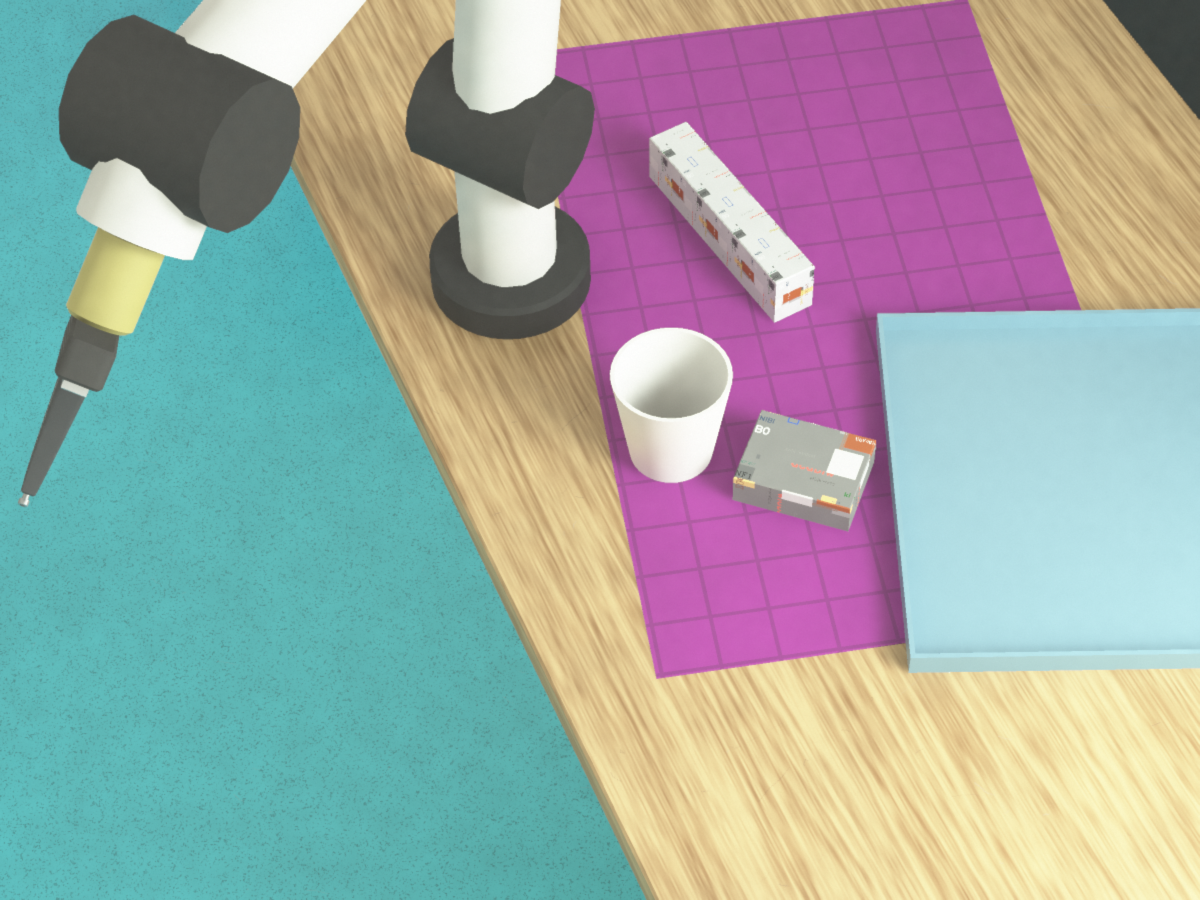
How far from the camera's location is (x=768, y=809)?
169.4 cm

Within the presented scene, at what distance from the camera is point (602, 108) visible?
2.10 meters

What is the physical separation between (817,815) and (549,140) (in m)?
0.51

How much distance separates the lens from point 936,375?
1917 millimetres

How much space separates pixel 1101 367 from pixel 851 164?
28.0cm

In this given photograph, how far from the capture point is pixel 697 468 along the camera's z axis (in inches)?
73.11

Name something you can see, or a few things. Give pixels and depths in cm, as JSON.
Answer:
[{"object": "cup", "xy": [671, 390], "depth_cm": 187.7}]

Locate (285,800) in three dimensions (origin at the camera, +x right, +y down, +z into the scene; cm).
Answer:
(-32.9, 36.7, 267.0)

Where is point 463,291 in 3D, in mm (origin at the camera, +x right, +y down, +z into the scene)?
(-103, -120, 1935)

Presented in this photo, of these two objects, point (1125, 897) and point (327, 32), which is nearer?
point (327, 32)

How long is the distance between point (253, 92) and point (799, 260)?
0.61 meters

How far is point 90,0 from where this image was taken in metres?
3.44

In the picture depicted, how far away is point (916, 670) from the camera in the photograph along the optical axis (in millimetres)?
1755

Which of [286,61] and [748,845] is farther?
[748,845]

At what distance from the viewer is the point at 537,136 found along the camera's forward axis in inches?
70.56

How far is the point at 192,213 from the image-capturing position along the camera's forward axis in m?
1.45

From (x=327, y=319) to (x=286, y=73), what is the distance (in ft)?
5.26

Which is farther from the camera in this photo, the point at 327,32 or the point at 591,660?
the point at 591,660
